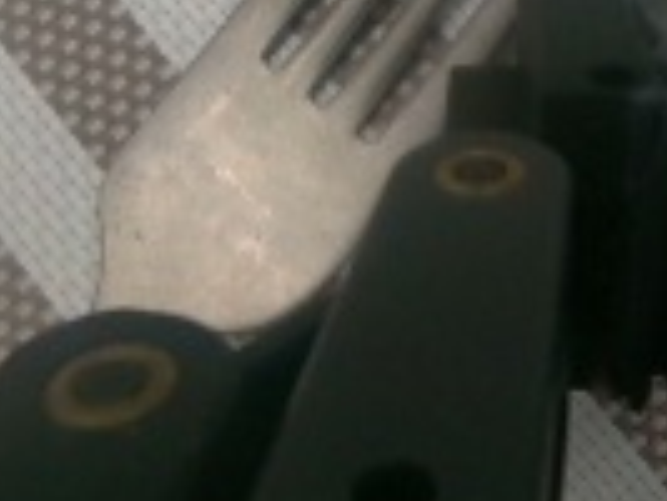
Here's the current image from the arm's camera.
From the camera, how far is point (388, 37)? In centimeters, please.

Maybe 10.7 cm.

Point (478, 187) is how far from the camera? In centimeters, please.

Approximately 7.7 cm.

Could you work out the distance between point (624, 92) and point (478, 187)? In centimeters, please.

Close to 1.3 cm.

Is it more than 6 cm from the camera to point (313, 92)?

yes

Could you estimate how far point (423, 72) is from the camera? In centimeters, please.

The depth is 10.7 cm.

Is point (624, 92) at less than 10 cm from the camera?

yes

